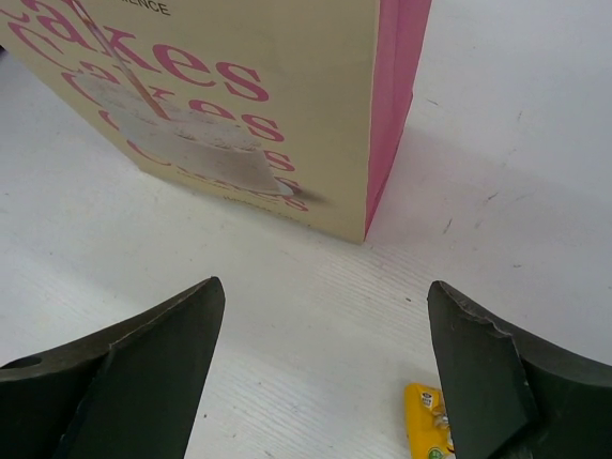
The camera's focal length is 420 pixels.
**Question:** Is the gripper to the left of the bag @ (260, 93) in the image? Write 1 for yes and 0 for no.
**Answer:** 0

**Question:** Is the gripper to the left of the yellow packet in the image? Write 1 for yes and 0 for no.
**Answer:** 1

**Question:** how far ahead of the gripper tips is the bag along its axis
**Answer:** 6.4 cm

